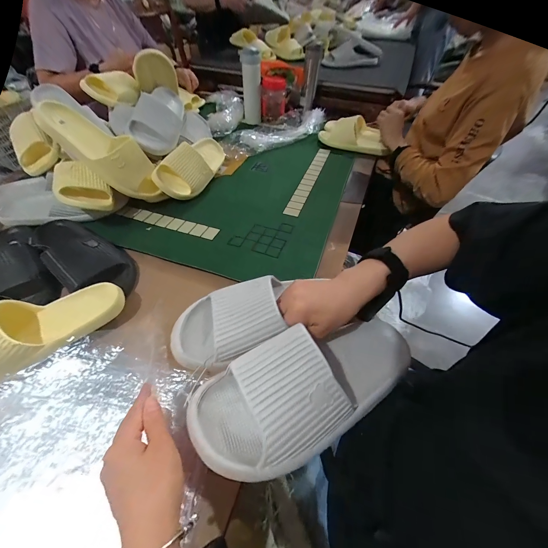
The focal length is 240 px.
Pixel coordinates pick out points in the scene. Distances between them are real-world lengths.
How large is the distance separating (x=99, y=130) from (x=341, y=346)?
2.197 ft

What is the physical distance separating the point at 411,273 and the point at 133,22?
1.617 m

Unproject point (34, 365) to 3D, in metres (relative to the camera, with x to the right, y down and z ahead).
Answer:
(-0.339, 0.130, 0.344)

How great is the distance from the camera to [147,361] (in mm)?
369

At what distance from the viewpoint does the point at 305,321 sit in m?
0.279

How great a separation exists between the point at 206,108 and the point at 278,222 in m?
0.959

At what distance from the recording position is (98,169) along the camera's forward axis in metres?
0.506

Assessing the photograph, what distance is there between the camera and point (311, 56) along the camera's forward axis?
90.8 centimetres

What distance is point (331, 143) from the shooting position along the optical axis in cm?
89.9

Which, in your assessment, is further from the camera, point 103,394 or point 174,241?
point 174,241

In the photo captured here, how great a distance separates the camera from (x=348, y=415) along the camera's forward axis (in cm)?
25.3

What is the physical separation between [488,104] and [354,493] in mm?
783

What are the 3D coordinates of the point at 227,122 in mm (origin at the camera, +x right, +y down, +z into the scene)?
(-174, -559, 896)

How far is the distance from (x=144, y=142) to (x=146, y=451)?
2.136ft

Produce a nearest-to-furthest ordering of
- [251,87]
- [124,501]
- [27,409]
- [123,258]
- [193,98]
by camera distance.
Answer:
[124,501] < [27,409] < [123,258] < [251,87] < [193,98]

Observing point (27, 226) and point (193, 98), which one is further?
point (193, 98)

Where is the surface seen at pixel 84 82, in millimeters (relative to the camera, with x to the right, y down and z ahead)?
(-479, -484, 613)

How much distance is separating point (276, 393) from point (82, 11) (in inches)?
59.43

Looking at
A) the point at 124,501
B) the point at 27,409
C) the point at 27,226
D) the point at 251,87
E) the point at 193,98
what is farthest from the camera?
the point at 193,98

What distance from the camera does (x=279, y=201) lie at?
2.495ft

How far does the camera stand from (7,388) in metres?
0.329

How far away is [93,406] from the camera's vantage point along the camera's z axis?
33.3cm

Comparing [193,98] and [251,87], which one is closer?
[251,87]
